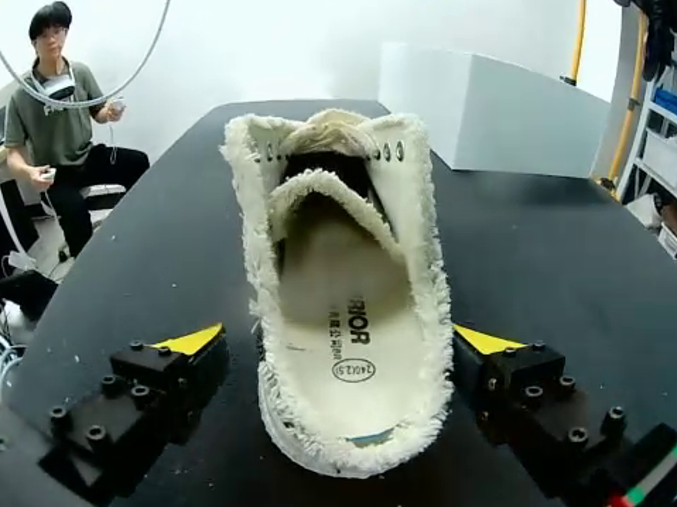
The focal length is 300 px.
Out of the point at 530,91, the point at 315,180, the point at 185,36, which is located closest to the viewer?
the point at 315,180

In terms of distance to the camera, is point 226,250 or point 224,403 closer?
point 224,403

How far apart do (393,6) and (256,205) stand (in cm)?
143.9

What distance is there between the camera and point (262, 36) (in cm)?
104.3

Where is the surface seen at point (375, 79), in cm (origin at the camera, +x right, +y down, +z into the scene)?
(17.6, -82.8, 124.5)

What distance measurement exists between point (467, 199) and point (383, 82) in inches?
16.39

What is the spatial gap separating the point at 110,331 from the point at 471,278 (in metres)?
0.242

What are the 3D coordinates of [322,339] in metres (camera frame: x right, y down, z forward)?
(-0.007, 0.038, 0.127)

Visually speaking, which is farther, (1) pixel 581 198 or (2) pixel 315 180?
(1) pixel 581 198

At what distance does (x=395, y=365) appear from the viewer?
114mm

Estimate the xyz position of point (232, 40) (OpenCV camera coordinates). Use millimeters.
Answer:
(-492, -959, 1037)

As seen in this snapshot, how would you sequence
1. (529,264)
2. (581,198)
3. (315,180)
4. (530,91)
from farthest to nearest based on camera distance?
(581,198) → (530,91) → (529,264) → (315,180)

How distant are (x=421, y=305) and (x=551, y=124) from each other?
36.2 cm

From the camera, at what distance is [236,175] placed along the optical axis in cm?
10.8

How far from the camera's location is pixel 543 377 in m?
0.065

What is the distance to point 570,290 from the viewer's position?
0.180m

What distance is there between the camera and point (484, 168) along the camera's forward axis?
12.88 inches

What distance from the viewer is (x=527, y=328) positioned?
158 millimetres

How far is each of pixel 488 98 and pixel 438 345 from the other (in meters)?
0.297

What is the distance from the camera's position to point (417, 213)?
4.48 inches

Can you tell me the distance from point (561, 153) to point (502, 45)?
134.4cm

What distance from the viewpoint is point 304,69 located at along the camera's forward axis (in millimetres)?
1186

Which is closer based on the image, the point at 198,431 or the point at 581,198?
the point at 198,431
